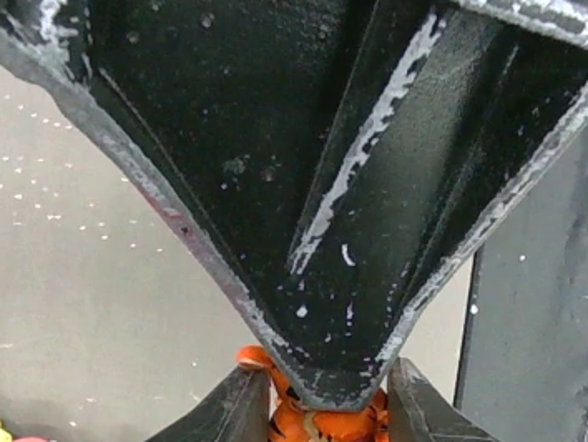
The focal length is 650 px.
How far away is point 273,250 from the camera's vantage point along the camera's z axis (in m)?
0.10

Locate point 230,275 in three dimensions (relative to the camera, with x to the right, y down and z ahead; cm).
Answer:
(-0.9, 0.8, 9.5)

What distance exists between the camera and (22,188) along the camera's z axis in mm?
346

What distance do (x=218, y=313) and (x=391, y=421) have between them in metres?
0.22

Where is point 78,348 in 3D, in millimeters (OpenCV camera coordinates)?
(-111, 66, 335)

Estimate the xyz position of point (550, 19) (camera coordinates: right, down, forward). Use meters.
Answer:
(0.027, -0.021, 0.070)

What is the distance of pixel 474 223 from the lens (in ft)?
0.30

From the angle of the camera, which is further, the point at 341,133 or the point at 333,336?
the point at 333,336

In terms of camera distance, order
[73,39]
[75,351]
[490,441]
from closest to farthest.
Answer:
[73,39]
[490,441]
[75,351]

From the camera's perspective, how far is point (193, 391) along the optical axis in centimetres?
32.6

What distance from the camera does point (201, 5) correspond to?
0.256ft

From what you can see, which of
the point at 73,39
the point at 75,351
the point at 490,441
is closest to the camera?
the point at 73,39

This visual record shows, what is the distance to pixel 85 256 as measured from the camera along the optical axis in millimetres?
338

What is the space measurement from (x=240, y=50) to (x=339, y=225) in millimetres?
29

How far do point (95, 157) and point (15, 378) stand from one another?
123 mm

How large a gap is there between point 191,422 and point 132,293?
242 millimetres

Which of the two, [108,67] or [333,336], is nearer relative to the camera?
[108,67]

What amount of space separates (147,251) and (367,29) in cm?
26.9

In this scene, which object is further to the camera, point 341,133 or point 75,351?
point 75,351

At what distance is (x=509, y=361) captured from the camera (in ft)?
0.99

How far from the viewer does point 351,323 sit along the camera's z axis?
107 millimetres

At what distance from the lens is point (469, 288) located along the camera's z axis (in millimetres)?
311
